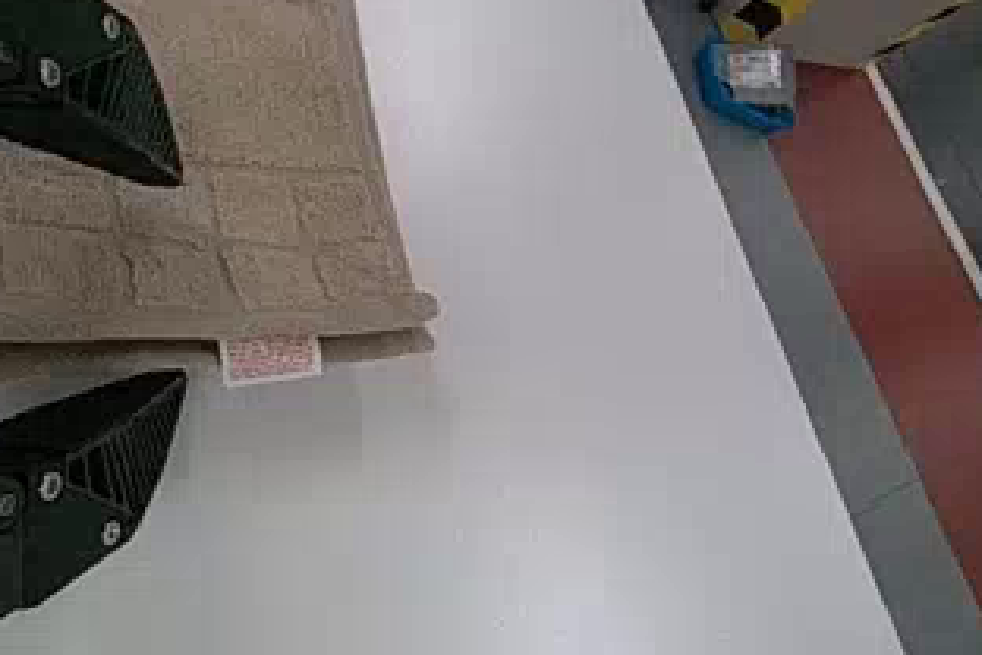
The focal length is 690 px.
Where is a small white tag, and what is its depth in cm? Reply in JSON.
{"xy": [265, 360], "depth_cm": 20.1}
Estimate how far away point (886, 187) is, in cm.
231.3
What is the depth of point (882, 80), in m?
2.63
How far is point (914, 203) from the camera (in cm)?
236.3
